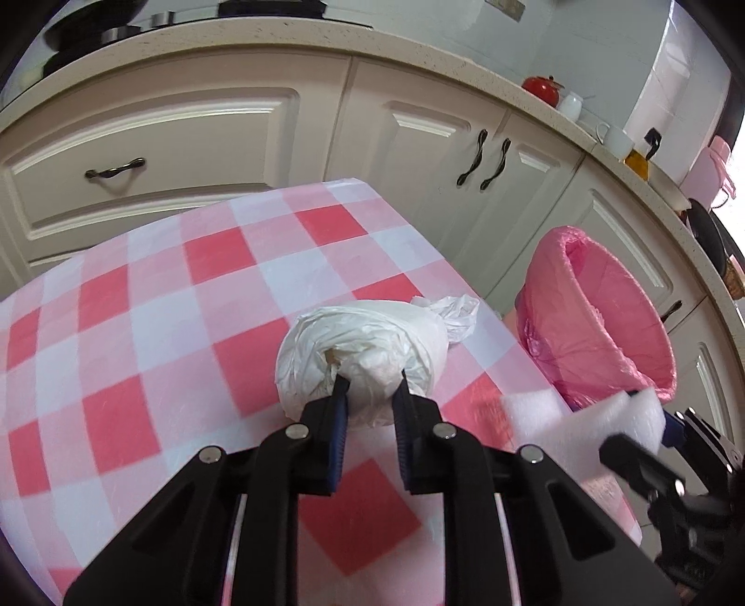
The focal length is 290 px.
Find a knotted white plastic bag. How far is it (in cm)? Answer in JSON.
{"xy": [368, 345], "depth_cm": 11.6}
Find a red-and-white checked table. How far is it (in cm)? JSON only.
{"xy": [186, 299], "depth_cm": 18.4}
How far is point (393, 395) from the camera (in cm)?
11.2
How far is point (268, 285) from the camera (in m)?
0.21
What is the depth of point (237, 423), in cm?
14.5
